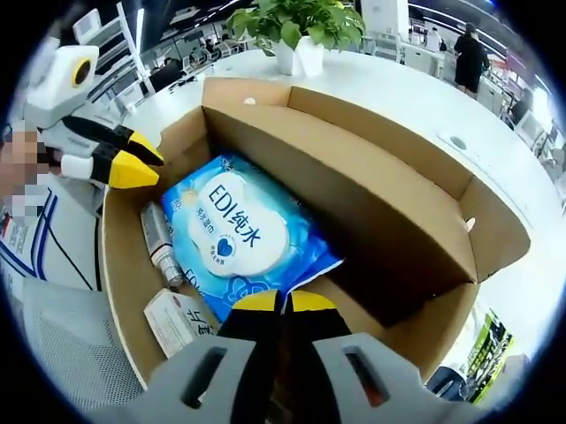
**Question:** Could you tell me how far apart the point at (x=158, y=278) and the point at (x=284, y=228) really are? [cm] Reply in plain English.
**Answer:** My estimate is 13.2 centimetres.

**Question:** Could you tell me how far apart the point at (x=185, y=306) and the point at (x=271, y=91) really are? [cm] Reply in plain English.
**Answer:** My estimate is 29.2 centimetres.

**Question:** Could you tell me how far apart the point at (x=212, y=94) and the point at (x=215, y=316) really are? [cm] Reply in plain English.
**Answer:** My estimate is 24.5 centimetres.

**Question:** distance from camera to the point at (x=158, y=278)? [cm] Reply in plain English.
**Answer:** Its depth is about 14.1 centimetres.

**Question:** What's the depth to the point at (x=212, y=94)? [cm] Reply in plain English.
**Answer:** It's about 19.1 centimetres away.

